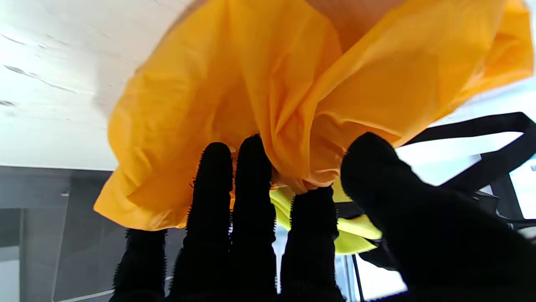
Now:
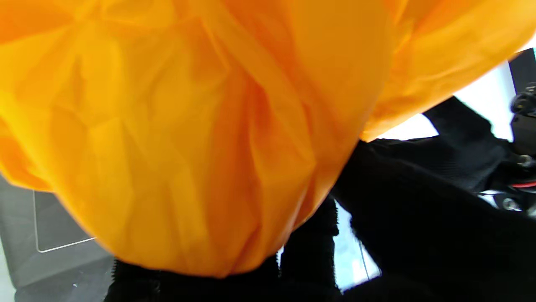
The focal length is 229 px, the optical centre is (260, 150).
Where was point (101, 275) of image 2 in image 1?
out of view
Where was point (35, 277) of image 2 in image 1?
out of view
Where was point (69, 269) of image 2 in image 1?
out of view
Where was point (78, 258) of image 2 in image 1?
out of view
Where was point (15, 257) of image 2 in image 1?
out of view
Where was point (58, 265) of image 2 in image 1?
out of view
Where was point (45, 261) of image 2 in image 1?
out of view
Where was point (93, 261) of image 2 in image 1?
out of view
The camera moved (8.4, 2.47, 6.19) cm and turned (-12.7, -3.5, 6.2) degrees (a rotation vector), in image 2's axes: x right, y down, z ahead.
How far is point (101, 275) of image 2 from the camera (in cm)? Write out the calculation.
In image 1: out of view, so can't triangulate
Depth by eye ≈ 42.7 cm
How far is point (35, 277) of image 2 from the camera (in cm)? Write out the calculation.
In image 1: out of view, so can't triangulate
Depth by eye ≈ 36.4 cm
